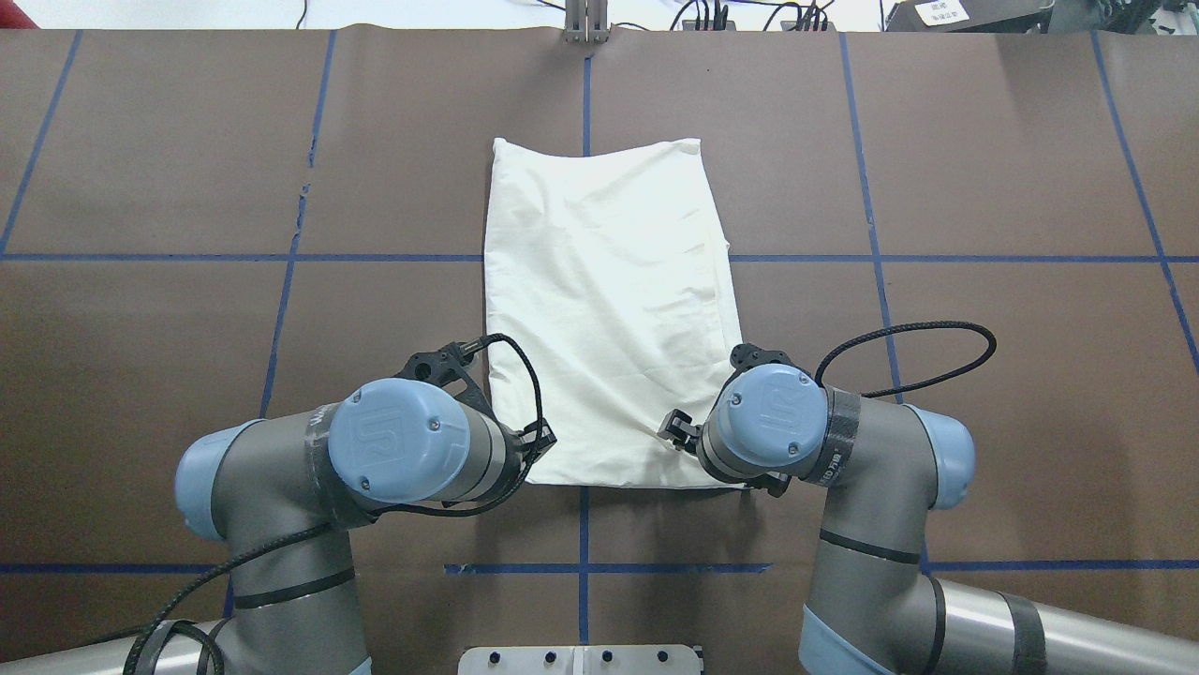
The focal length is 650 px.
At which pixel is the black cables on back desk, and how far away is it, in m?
(705, 11), 1.138 m
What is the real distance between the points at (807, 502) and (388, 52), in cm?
89.8
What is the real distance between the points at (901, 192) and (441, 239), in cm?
65.6
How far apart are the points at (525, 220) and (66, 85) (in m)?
0.742
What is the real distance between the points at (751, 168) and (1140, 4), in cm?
79.1
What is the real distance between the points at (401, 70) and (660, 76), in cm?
40.3
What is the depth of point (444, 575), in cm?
75.5
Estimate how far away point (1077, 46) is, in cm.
103.6
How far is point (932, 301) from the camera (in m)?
0.883
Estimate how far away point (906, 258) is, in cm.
90.1
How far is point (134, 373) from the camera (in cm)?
82.9
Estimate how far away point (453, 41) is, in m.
1.028
